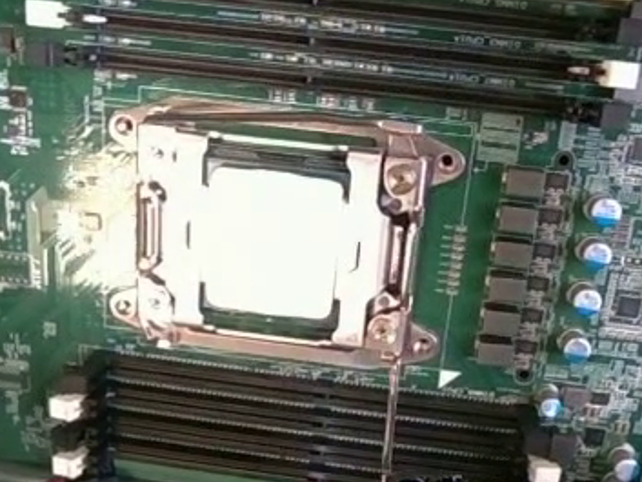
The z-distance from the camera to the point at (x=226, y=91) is 20.7 centimetres.
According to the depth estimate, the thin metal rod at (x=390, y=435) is 22.3 centimetres from the camera.
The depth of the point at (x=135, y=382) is 23.6 centimetres.
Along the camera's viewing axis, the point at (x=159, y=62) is 20.6 centimetres out.
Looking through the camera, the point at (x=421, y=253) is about 21.2 centimetres away.
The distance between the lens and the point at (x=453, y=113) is 20.0 centimetres.
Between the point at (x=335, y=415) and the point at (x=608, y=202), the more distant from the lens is the point at (x=335, y=415).
